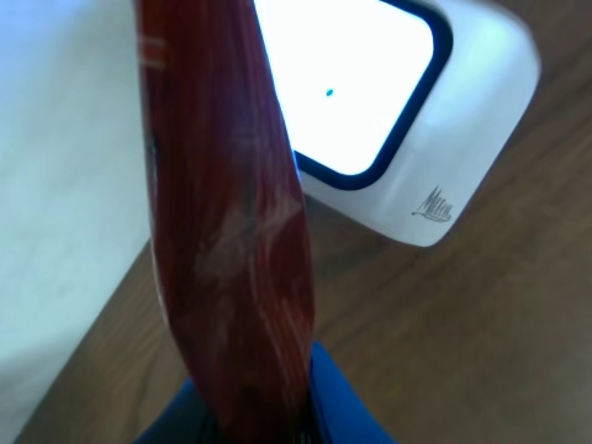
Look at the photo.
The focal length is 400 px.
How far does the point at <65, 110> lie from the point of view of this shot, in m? ~0.191 metres
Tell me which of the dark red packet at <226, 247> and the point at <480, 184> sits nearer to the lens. The dark red packet at <226, 247>
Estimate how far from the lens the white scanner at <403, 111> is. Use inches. ~5.8 inches
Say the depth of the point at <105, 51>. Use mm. ~184 millimetres
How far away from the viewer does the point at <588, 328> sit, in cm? ~17.7 centimetres
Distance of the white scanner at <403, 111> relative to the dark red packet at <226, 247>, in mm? ~110 millimetres
